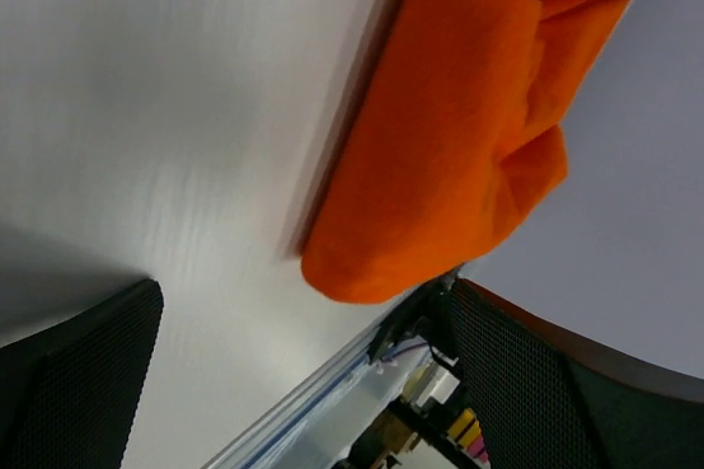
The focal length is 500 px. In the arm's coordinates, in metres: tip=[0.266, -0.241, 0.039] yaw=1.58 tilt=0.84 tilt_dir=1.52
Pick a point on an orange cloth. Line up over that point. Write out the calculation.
Orange cloth: at (510, 12)
Going straight down, the gripper lands at: (230, 233)
Error right in the picture ≈ 0.091 m
Error up in the picture ≈ 0.051 m
Picture right, in the arm's axes = (cos(yaw), sin(yaw)) = (cos(1.58), sin(1.58)) = (-0.009, 1.000)
Picture up, in the arm's axes = (-sin(yaw), cos(yaw)) = (-1.000, -0.009)
Move = error right * picture right + error up * picture up = 0.091 * (-0.009, 1.000) + 0.051 * (-1.000, -0.009) = (-0.052, 0.091) m
Target = tip + move = (0.266, -0.241) + (-0.052, 0.091) = (0.214, -0.150) m
Distance to move = sqrt((-0.052)^2 + 0.091^2) = 0.105 m
Lined up before the move (within 0.02 m)? 0.105 >= 0.02, so no
